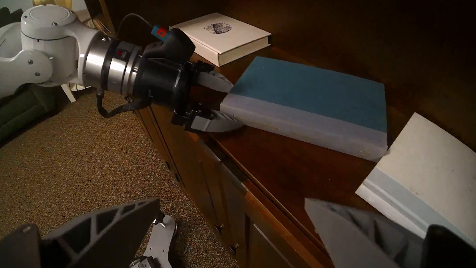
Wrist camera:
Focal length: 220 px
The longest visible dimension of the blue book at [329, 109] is 237 mm.
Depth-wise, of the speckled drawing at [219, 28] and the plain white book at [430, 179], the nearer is the plain white book.
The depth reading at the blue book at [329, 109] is 312 mm.
